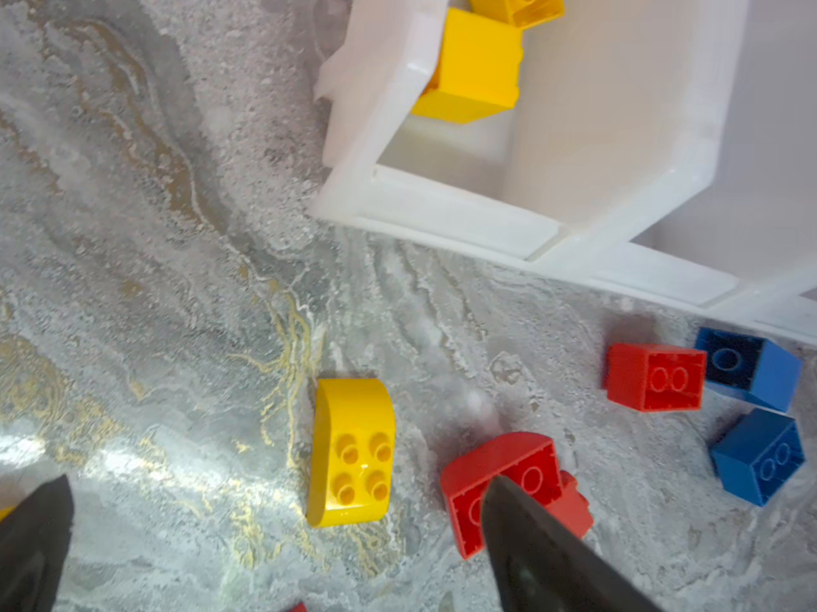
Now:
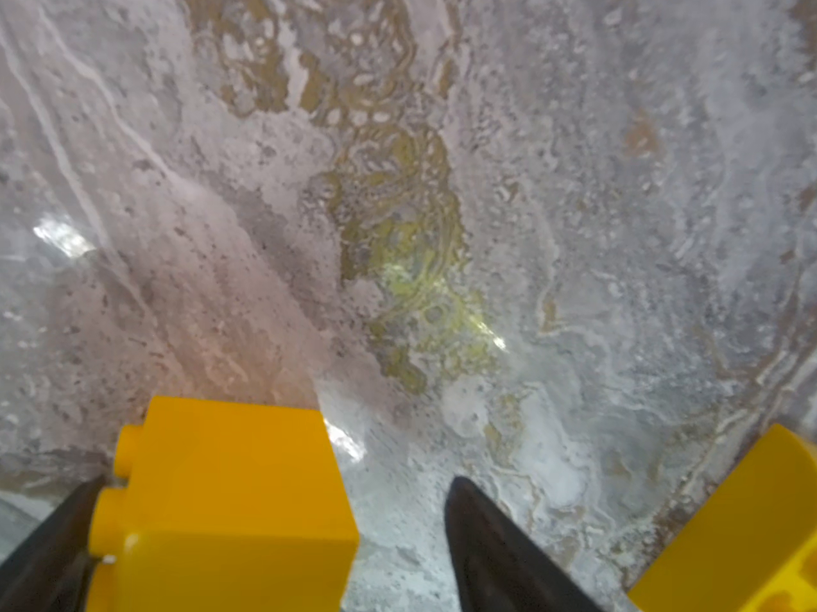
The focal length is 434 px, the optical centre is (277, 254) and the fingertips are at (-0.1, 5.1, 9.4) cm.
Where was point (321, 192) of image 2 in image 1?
out of view
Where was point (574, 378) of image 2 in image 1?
[178, 412]
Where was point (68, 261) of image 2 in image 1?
out of view
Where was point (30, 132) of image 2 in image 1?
out of view
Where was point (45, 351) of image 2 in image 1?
out of view
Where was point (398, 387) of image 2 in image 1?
[71, 464]
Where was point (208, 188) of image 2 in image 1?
out of view
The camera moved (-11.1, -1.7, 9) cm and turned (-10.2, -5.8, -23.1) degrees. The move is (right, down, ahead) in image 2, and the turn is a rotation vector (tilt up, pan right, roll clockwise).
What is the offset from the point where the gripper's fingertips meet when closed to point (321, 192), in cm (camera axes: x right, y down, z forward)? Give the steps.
Same point in image 1: out of view, so can't triangulate
Depth by eye ≈ 8.5 cm
Right of the camera = (x − centre x) × depth / focal length = (321 − 277) × 8.5 / 434 = 0.9 cm
Down from the camera = (y − centre y) × depth / focal length = (192 − 254) × 8.5 / 434 = -1.2 cm
Offset = (right, down, depth) − fingertips = (0.9, -1.2, 8.5) − (-0.1, 5.1, 9.4) = (1.0, -6.3, -0.9) cm
If I closed now, would that point be between the fingertips? no
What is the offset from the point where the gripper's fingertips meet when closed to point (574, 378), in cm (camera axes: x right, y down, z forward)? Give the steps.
Same point in image 1: (178, 412)
Lens distortion: small
Without the rotation = (178, 412) rotated by (10.2, 5.8, 23.1) degrees = (190, 289)
Parallax in x = 190 − 574 = -384 px
Pixels from centre = 190 − 277 = -87 px
Depth = (focal length × move right − pixels from centre × move ahead) / parallax = (434 × (-11.1) − (-87) × 9) / (-384) = (-4817.4 − (-783)) / (-384) = -4034.4 / (-384) = 10.5 cm
Right of the camera ≈ 7.2 cm
Down from the camera ≈ 2.8 cm
Offset = (right, down, depth) − fingertips = (7.2, 2.8, 10.5) − (-0.1, 5.1, 9.4) = (7.3, -2.3, 1.1) cm
If I closed now, would that point be between the fingertips? no
